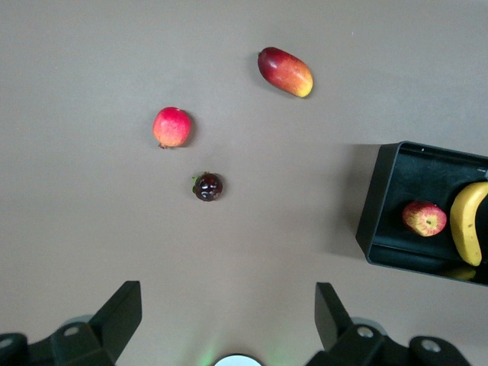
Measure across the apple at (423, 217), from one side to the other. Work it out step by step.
True span ≈ 6.8 cm
Edge pixels: (413, 231), (435, 204)
Span in pixels = √((435 − 413)² + (231 − 204)²) = 35 px
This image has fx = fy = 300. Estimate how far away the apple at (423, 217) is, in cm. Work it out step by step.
Depth = focal length × true span / span in pixels = 300 × 6.8 / 35 = 58.3 cm
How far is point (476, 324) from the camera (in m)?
0.696
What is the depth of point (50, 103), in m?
0.646
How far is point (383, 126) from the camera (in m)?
0.621
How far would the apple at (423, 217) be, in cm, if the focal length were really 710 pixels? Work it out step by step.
Depth = focal length × true span / span in pixels = 710 × 6.8 / 35 = 137.9 cm
